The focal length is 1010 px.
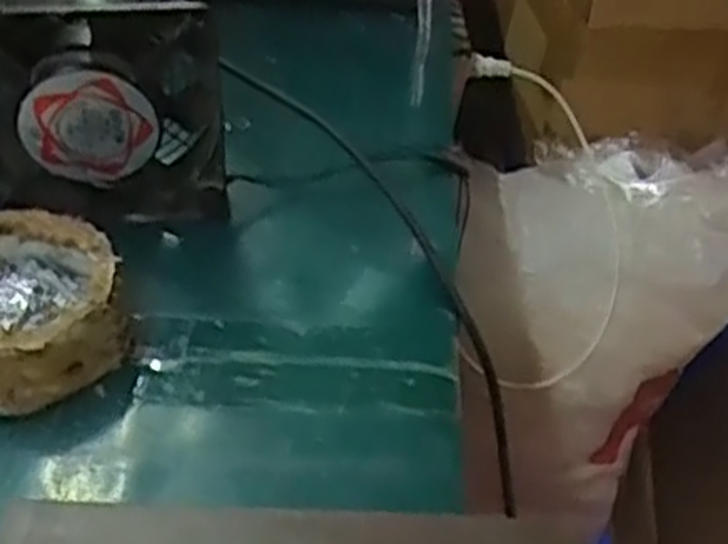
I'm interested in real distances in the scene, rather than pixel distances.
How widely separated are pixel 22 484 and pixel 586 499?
617mm

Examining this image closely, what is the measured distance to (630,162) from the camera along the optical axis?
0.902 meters

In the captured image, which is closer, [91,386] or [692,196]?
[91,386]

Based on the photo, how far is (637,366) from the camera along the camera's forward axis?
799 millimetres

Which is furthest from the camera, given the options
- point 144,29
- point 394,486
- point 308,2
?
point 308,2

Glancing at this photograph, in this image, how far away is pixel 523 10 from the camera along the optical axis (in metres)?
0.998

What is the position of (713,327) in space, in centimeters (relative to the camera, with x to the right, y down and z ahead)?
(29.0, 4.6, 83.1)

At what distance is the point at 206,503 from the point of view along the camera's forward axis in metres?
0.380

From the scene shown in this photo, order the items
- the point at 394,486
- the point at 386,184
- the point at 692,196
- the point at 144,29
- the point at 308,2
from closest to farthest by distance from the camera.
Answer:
the point at 394,486 < the point at 144,29 < the point at 386,184 < the point at 308,2 < the point at 692,196

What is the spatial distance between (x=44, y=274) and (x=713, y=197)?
22.49 inches

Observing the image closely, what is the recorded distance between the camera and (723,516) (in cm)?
106.6

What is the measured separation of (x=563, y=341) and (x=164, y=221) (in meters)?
0.382

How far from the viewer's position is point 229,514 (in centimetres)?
37.7

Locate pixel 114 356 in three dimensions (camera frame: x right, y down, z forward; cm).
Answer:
(-10.7, 3.6, 43.9)

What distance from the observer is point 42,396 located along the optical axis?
16.36 inches

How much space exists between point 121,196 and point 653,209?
470 mm

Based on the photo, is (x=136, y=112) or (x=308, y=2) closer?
(x=136, y=112)

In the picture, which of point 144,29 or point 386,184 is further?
point 386,184

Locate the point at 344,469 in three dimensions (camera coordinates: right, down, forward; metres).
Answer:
(-0.008, 0.079, 0.403)

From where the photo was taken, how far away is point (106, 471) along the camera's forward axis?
412mm

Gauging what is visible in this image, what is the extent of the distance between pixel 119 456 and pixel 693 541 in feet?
2.730

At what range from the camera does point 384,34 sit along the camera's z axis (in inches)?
25.71

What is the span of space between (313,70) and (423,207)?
0.495 feet
